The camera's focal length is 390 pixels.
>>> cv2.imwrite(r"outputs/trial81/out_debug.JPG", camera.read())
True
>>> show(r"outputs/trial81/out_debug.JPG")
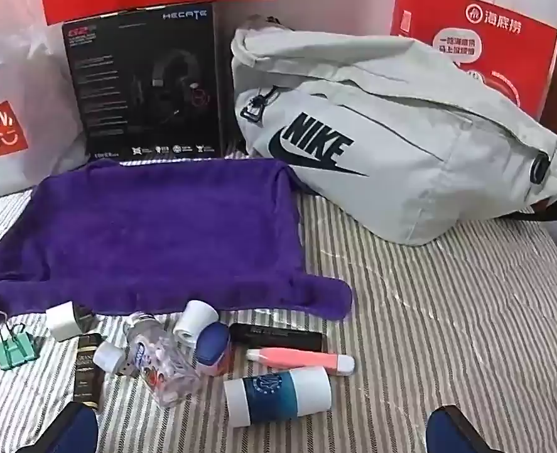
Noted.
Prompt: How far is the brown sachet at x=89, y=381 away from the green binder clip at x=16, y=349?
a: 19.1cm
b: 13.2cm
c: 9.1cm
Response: c

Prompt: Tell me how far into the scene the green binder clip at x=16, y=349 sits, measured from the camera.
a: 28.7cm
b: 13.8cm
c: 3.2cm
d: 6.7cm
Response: a

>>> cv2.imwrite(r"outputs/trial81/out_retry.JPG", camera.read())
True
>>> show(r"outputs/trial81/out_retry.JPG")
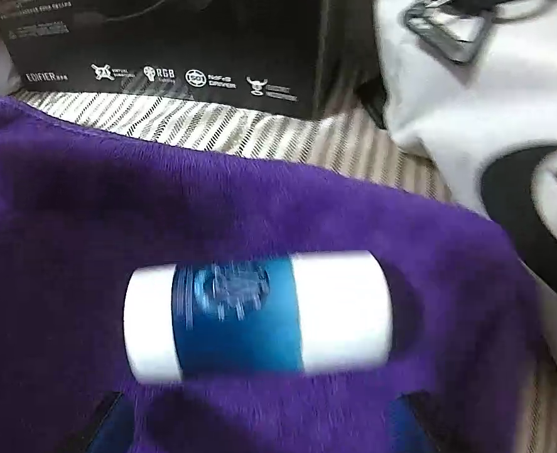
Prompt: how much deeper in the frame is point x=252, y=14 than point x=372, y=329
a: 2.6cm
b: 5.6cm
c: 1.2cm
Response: b

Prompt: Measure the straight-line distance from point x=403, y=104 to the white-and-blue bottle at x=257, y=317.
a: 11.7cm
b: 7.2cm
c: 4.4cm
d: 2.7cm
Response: a

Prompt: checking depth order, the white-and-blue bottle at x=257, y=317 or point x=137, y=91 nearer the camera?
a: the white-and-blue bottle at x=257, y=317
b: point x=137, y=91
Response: a

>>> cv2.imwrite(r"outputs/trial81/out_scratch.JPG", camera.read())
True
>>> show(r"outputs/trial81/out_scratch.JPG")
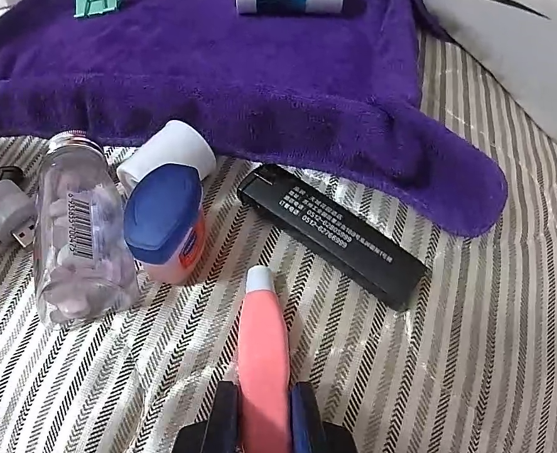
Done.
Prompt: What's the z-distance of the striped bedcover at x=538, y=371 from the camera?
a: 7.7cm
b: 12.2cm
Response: b

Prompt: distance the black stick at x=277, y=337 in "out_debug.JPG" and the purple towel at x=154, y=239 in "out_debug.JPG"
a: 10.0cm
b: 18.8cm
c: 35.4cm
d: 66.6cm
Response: b

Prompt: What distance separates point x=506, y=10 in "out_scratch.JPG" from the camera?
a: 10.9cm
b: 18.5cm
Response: b

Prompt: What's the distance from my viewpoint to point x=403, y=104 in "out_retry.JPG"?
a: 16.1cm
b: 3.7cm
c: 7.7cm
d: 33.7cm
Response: a

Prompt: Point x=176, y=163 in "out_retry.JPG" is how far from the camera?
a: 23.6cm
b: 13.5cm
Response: b

